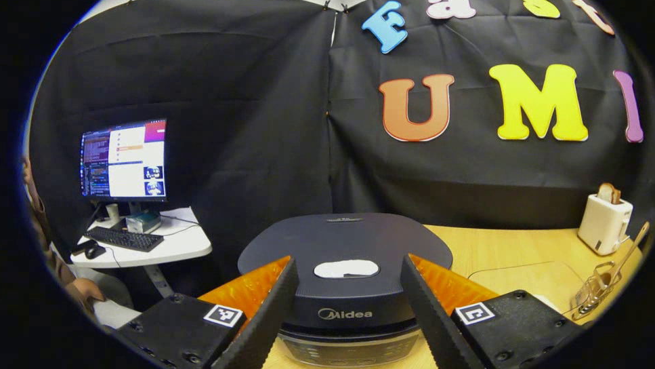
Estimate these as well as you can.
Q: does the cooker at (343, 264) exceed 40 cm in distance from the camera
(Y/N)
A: N.
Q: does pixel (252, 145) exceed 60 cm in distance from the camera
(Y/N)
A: Y.
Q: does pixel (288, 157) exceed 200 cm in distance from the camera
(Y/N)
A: N.
